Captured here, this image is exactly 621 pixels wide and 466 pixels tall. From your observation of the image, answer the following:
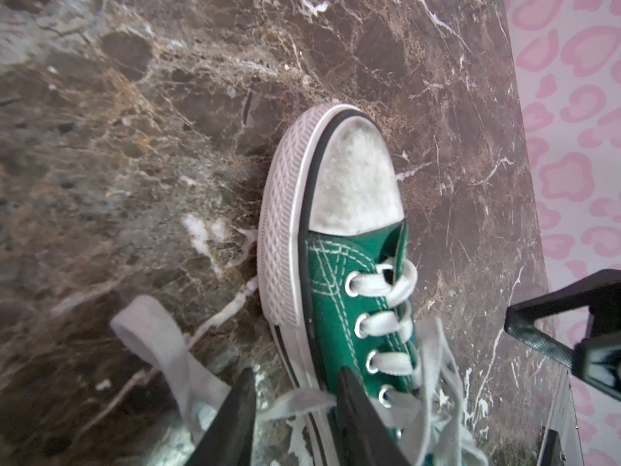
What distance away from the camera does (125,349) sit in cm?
8.5

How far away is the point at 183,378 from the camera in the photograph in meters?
0.09

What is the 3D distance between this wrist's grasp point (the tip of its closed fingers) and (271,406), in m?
0.04

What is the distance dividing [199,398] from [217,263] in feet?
0.16

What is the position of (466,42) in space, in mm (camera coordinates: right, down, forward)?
(199, -228, 348)

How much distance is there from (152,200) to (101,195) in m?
0.02

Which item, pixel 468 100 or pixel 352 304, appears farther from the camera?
pixel 468 100

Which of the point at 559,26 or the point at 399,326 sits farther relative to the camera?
the point at 559,26

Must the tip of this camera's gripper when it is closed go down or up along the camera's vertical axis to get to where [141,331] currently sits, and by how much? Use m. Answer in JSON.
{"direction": "up", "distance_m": 0.020}

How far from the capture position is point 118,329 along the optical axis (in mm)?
83

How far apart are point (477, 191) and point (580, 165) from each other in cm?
38.8

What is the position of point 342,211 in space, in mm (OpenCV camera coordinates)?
(12, -8, 102)

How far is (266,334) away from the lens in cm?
12.2

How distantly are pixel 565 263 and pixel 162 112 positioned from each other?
30.39 inches

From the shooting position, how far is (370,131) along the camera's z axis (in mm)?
117

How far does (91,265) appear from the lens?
8.1 centimetres

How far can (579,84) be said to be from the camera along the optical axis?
0.51 m

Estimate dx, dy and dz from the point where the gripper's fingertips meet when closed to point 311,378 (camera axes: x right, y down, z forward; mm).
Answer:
(7, 6, 16)

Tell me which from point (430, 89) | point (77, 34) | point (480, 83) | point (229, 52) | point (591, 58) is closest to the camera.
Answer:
point (77, 34)

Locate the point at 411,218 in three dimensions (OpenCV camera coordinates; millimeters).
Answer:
(82, -11, 220)

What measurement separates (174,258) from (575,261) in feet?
2.50

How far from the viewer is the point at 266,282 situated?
109mm

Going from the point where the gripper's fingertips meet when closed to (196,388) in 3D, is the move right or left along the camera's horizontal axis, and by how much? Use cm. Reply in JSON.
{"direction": "left", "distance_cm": 3.5}

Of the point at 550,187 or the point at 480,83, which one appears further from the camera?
the point at 550,187

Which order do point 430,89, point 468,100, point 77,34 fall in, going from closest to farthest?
point 77,34
point 430,89
point 468,100

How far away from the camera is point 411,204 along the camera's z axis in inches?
8.72

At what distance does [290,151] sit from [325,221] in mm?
31
